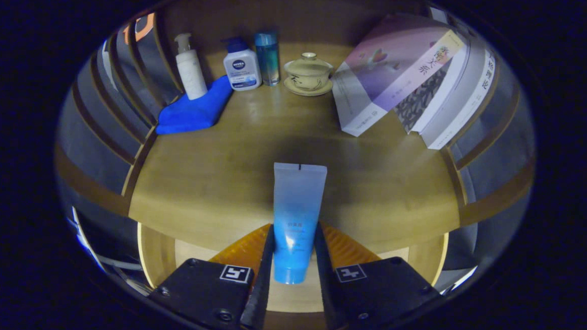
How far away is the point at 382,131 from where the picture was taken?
21.1 centimetres

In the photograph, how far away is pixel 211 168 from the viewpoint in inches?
7.53

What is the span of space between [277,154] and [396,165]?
0.512 feet

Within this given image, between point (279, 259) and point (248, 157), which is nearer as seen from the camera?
point (279, 259)

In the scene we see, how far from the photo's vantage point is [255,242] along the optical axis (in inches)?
4.15

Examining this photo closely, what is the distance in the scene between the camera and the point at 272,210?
0.162 m

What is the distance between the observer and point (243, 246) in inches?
3.81

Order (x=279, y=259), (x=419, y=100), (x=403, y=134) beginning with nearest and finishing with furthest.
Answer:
(x=279, y=259)
(x=419, y=100)
(x=403, y=134)

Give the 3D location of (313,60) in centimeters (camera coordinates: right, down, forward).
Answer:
(3.1, -19.2, 20.6)

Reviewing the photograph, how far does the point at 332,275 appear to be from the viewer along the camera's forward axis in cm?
6.2

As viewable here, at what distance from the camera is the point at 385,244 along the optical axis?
133mm

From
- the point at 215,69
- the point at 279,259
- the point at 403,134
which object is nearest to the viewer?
the point at 279,259

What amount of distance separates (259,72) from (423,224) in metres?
0.378

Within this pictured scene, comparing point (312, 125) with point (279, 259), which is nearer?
point (279, 259)

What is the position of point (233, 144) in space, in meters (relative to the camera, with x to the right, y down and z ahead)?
(-0.082, -0.032, 0.209)

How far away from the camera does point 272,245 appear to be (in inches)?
4.51

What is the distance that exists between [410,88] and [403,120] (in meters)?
0.112

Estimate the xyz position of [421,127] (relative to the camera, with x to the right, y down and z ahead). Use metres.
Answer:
(0.203, -0.067, 0.191)

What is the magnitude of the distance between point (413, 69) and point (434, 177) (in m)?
0.172

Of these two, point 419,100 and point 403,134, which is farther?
point 403,134

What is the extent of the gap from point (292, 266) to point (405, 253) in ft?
0.430

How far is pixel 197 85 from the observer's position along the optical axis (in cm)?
23.8

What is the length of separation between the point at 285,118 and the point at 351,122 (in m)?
0.097
